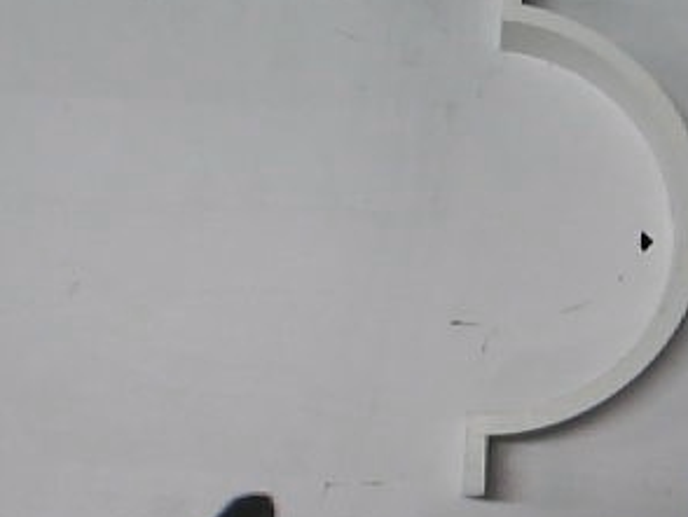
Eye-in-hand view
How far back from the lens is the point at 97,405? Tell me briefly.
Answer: Looks like 0.326 metres.
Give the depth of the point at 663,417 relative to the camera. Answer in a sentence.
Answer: The depth is 0.311 metres.
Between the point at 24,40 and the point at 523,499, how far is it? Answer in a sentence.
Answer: It comes to 0.197 metres.
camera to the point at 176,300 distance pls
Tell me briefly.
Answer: Somewhere near 0.331 metres.
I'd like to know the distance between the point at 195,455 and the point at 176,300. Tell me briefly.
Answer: 0.043 metres
